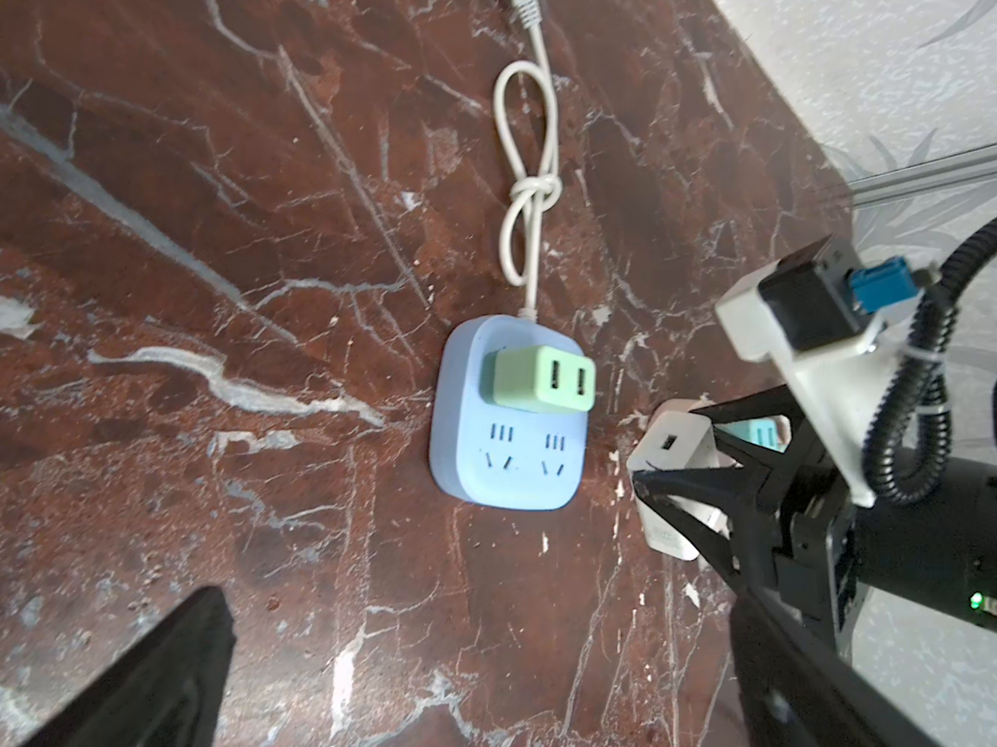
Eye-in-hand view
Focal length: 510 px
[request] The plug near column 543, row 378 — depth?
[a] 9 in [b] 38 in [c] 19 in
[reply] a
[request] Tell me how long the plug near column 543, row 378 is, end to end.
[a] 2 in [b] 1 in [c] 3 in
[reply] a
